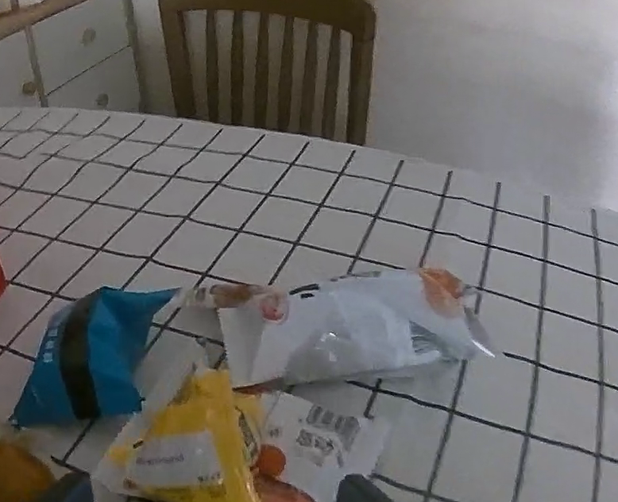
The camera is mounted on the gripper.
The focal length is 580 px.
**Question:** Which sits in front relative to the camera, point [70, 164] or point [83, 279]? Return JSON.
**Answer:** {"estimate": "point [83, 279]"}

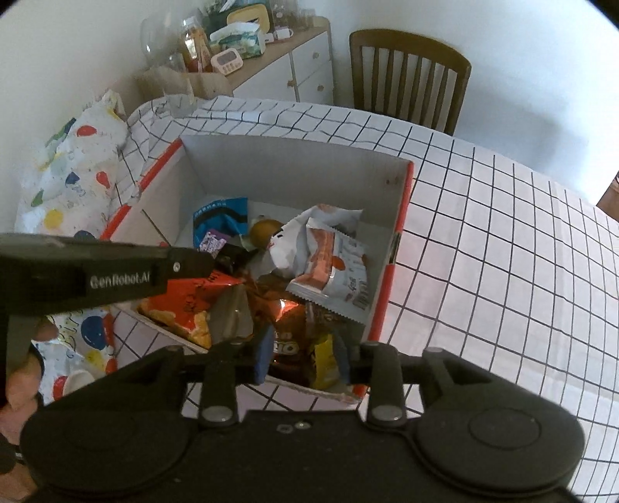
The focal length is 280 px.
**Question:** Which sits in front relative to the camera, point [307, 380] or point [104, 125]? Return JSON.
**Answer:** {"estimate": "point [307, 380]"}

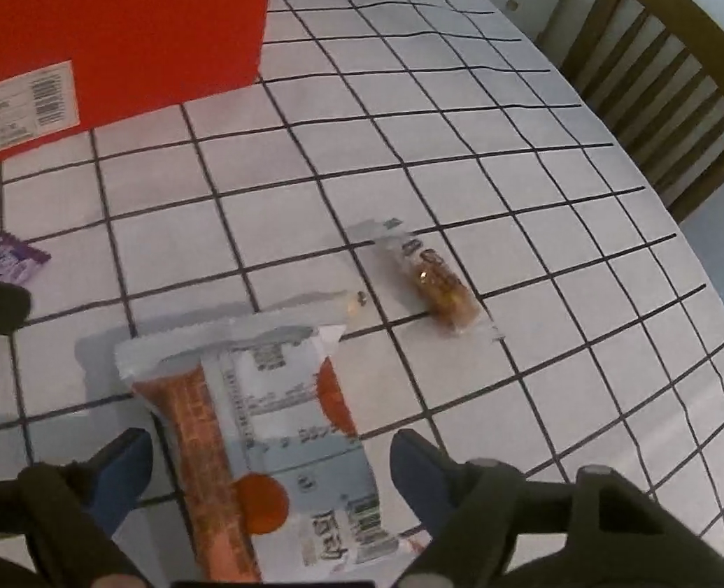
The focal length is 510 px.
**Question:** Which sits in front relative to the camera, point [579, 144] or point [197, 289]? Return JSON.
**Answer:** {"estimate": "point [197, 289]"}

